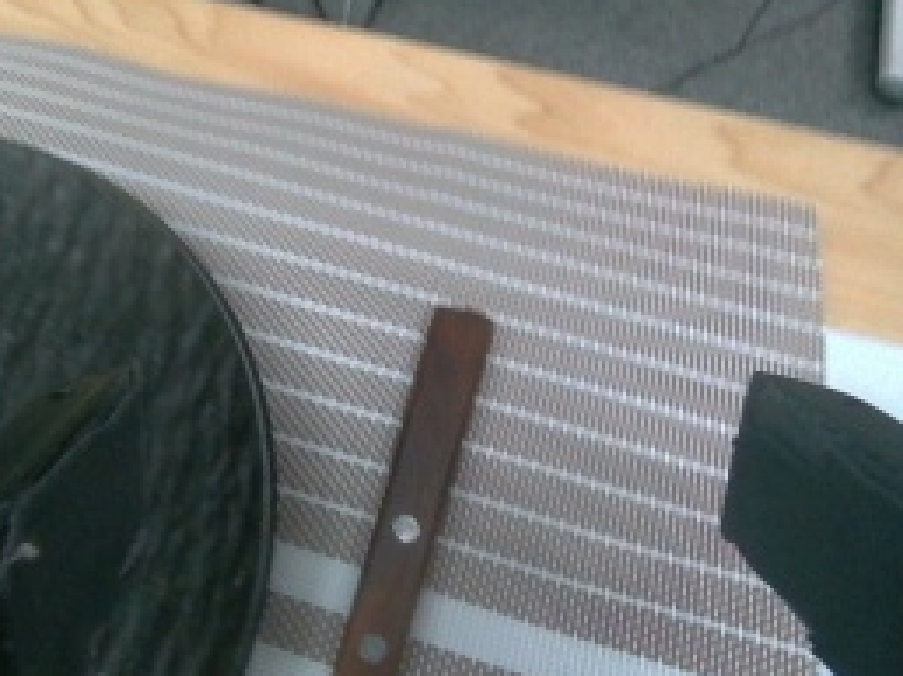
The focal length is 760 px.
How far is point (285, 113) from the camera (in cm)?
25.5
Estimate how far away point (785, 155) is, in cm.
26.3
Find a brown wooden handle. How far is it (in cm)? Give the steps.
Pixel: (460, 330)
Opposite edges: (387, 501), (441, 515)
Size in pixels = √((441 - 387)² + (515 - 501)²) = 56 px
True size ≈ 1.3 cm
Depth = focal length × true size / size in pixels = 760 × 1.3 / 56 = 17.6 cm
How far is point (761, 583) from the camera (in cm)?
17.6
